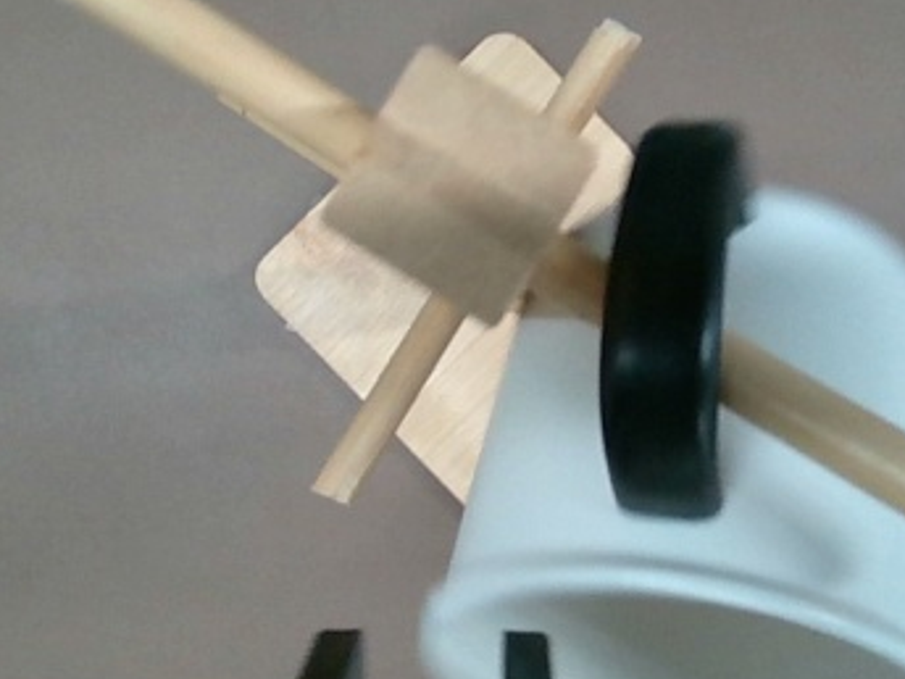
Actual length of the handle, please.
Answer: around 57 mm
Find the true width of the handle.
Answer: Somewhere near 15 mm.
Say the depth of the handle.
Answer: It's 131 mm away.
